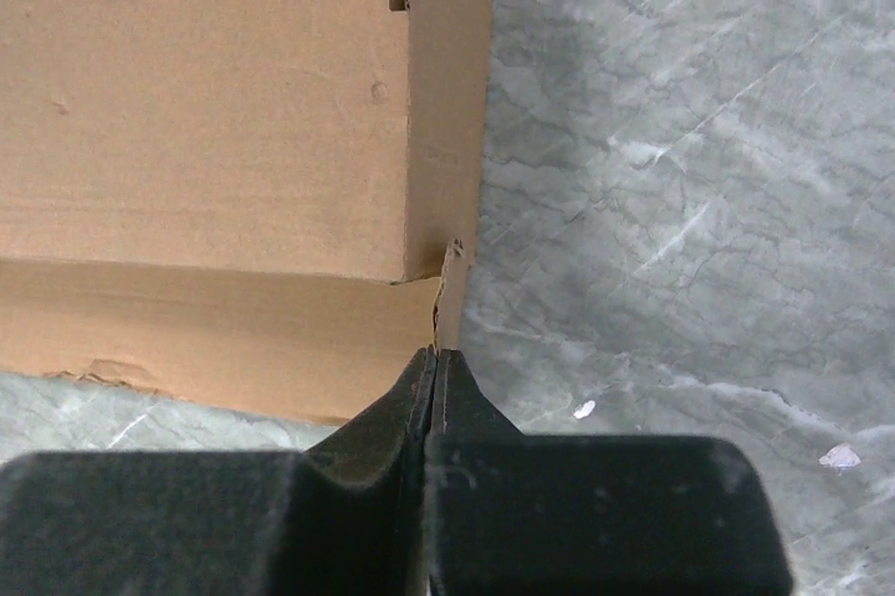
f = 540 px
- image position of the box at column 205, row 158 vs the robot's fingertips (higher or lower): higher
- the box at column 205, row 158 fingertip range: 0.081 m
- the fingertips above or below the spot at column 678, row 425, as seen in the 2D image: above
